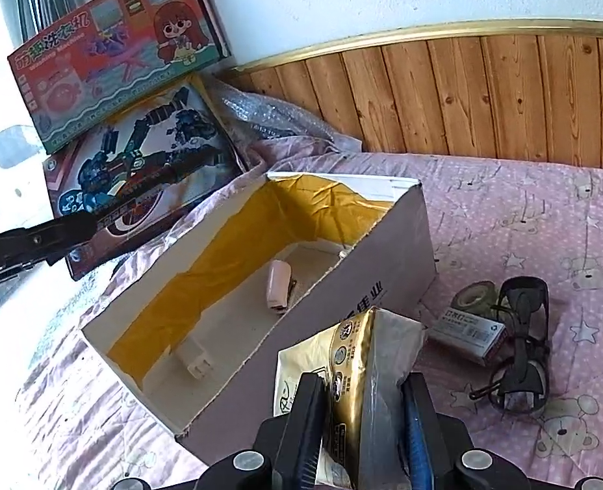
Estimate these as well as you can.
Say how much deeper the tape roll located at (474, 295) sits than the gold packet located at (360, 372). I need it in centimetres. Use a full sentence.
How much farther the tape roll located at (474, 295) is than the gold packet located at (360, 372) from the camera: 26.5 centimeters.
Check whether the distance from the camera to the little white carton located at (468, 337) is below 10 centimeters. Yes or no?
no
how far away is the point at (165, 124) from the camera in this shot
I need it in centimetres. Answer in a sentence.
The camera's distance to the point at (165, 124) comes out to 83.3 centimeters.
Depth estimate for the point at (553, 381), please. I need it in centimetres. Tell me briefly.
The point at (553, 381) is at a depth of 26.8 centimeters.
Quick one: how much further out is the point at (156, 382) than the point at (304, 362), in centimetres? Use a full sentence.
From the camera, the point at (156, 382) is more distant than the point at (304, 362) by 29.7 centimeters.
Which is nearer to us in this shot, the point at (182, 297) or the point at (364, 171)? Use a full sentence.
Of the two, the point at (182, 297) and the point at (364, 171), the one nearest the camera is the point at (182, 297).
